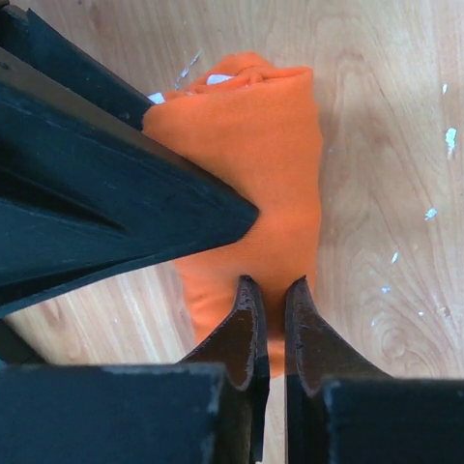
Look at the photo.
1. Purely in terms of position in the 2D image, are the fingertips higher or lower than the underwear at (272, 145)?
Lower.
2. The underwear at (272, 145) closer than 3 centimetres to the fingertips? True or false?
False.
